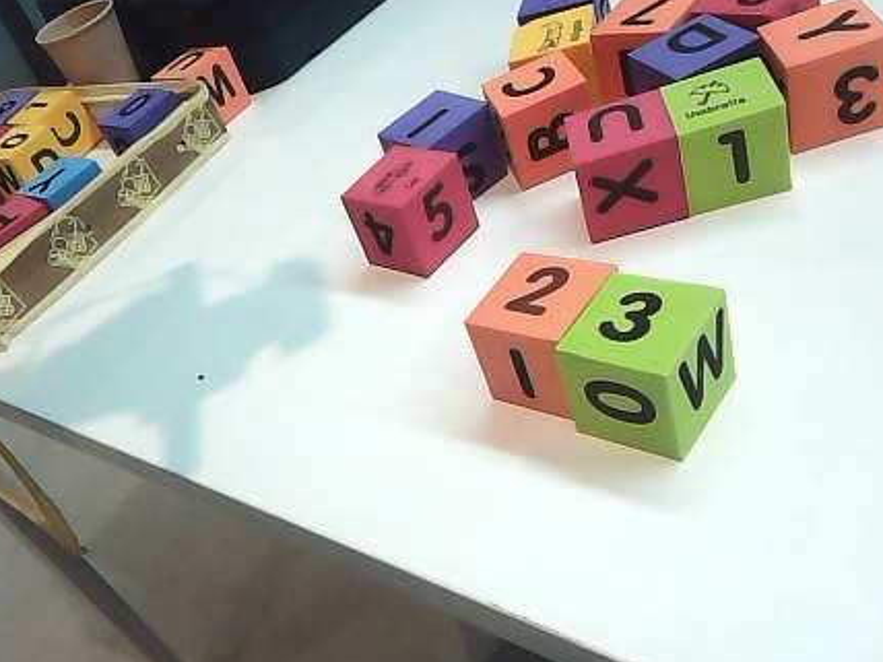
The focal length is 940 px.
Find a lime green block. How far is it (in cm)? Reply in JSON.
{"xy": [644, 355], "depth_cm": 36.3}
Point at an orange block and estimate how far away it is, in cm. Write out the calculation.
Pixel: (543, 293)
Opposite edges: (509, 400), (553, 256)
Span in the image = √((553 - 509)² + (400 - 256)²) = 151 px
True span ≈ 6.8 cm
Depth = focal length · true span / span in the image = 940 · 6.8 / 151 = 42.3 cm
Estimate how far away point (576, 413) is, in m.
0.41
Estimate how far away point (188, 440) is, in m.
0.52
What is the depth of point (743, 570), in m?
0.34
